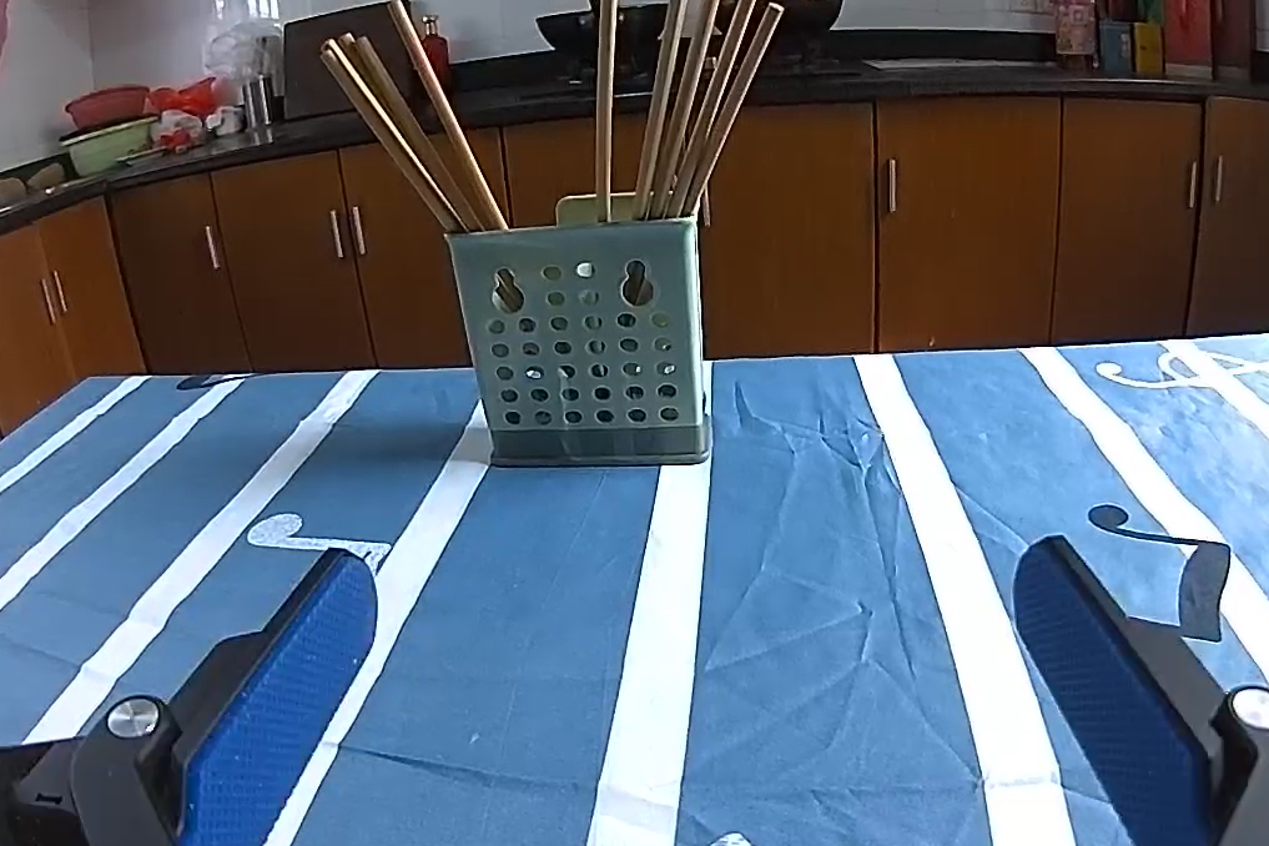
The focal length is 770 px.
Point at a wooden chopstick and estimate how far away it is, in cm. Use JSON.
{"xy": [348, 79], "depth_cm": 32.9}
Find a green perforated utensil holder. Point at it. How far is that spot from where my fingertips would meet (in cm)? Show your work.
Where the fingertips would meet: at (703, 542), depth ≈ 12.9 cm
Green perforated utensil holder: at (577, 315), depth ≈ 40.6 cm
Ahead = object depth − fingertip depth = 40.6 − 12.9 = 27.7 cm
Right of the fingertips ≈ -6.5 cm
Down from the fingertips ≈ -4.4 cm
Distance = √(ahead² + right² + down²) = √(27.7² + (-6.5)² + (-4.4)²) = 28.8 cm
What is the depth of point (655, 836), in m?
0.212
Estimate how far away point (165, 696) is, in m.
0.252
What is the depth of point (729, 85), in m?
0.344
